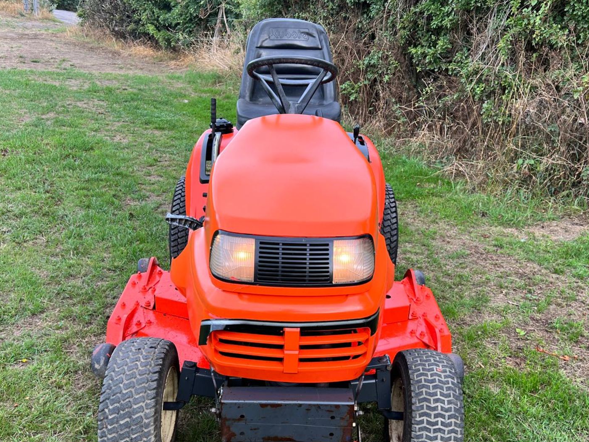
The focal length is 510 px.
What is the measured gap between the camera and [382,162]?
19.8 ft

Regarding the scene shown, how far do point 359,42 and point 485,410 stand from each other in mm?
5930

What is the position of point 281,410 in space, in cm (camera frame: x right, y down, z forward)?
(-4, 67, 176)

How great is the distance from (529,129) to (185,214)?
3.57 meters

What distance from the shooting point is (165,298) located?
2408 mm

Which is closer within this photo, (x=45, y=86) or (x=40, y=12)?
(x=45, y=86)

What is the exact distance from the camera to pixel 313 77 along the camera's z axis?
429cm

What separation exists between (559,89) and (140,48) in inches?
488

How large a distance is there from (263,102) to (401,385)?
98.5 inches

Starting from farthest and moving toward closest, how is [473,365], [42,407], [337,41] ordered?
[337,41] → [473,365] → [42,407]

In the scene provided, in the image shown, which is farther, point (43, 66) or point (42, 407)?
point (43, 66)

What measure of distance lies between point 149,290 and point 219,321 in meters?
1.10

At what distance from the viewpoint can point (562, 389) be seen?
2.63 meters

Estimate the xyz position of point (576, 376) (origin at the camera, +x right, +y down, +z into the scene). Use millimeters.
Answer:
(1568, 866, 2752)

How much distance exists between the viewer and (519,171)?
5039 mm

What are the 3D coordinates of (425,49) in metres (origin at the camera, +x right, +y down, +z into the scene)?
(1.56, -2.03, 6.17)

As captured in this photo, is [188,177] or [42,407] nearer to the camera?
[42,407]

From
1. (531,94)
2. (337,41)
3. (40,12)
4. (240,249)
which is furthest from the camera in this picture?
(40,12)

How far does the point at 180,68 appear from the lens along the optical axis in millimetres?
12291

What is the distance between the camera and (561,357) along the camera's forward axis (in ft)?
9.54

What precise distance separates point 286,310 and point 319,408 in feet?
1.30

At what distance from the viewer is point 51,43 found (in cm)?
1475

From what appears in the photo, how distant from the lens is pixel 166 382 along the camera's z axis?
2020 mm
